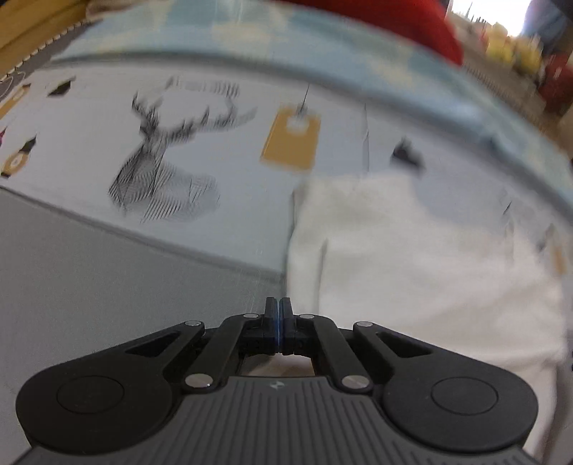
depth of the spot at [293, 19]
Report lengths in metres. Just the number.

0.440

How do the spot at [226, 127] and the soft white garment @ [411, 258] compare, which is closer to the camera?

soft white garment @ [411, 258]

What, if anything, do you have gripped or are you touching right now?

Possibly the white cloth

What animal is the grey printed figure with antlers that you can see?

A deer or stag

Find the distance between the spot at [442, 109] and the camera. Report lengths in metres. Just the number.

0.413

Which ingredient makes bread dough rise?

Yeast

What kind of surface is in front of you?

It looks like a bed or similar soft surface, with grey fabric and a patterned cover.

